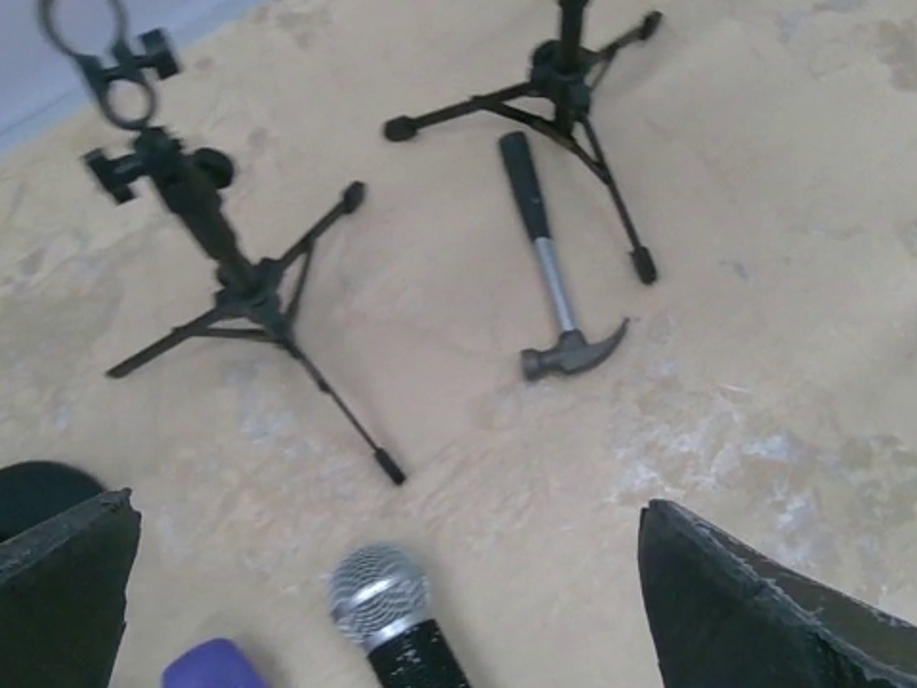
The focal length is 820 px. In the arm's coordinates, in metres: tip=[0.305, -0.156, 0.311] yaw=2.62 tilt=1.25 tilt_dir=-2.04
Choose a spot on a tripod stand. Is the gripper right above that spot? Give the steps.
Tripod stand: at (570, 67)
Where the gripper would land: (486, 649)
Error right in the picture ≈ 0.058 m
Error up in the picture ≈ 0.302 m
Picture right, in the arm's axes = (cos(yaw), sin(yaw)) = (cos(2.62), sin(2.62)) = (-0.867, 0.498)
Picture up, in the arm's axes = (-sin(yaw), cos(yaw)) = (-0.498, -0.867)
Move = error right · picture right + error up · picture up = 0.058 · (-0.867, 0.498) + 0.302 · (-0.498, -0.867) = (-0.201, -0.233) m
New position = tip + move = (0.305, -0.156) + (-0.201, -0.233) = (0.104, -0.389) m
Length of the move = √((-0.201)² + (-0.233)²) = 0.308 m
Lined up (within 0.02 m)? 0.308 ≥ 0.02, so no
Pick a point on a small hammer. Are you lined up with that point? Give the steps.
Small hammer: at (574, 354)
Where the gripper would land: (486, 649)
Error right in the picture ≈ 0.054 m
Error up in the picture ≈ 0.155 m
Picture right, in the arm's axes = (cos(yaw), sin(yaw)) = (cos(2.62), sin(2.62)) = (-0.867, 0.498)
Picture up, in the arm's axes = (-sin(yaw), cos(yaw)) = (-0.498, -0.867)
Move = error right · picture right + error up · picture up = 0.054 · (-0.867, 0.498) + 0.155 · (-0.498, -0.867) = (-0.124, -0.107) m
New position = tip + move = (0.305, -0.156) + (-0.124, -0.107) = (0.181, -0.263) m
Length of the move = √((-0.124)² + (-0.107)²) = 0.164 m
Lined up (within 0.02 m)? 0.164 ≥ 0.02, so no
